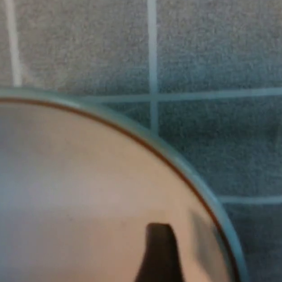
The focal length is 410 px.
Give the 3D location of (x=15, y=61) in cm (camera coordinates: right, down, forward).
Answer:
(-4.5, -2.9, 14.6)

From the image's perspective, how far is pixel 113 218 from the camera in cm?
15.2

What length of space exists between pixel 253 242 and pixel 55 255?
7.7 centimetres

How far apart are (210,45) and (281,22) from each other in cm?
2.5

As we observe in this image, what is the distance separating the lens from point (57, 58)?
146 mm

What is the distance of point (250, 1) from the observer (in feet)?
0.47

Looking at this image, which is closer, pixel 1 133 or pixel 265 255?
pixel 1 133

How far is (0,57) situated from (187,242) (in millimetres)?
96

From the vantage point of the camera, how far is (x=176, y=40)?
14.6cm

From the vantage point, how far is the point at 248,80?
14.9 cm

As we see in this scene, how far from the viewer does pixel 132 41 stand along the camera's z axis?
146 mm

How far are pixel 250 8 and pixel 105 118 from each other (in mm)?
63

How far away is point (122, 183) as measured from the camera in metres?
0.15

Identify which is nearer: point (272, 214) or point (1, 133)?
point (1, 133)

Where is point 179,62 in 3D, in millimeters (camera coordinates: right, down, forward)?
(13, -28, 147)

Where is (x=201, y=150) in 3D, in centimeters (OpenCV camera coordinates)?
(2.3, 0.4, 15.4)

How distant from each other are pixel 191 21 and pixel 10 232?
0.10 metres

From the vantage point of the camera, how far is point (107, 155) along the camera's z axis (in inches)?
5.72

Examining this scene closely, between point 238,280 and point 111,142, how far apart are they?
0.249ft

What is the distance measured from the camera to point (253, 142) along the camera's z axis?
0.15 meters
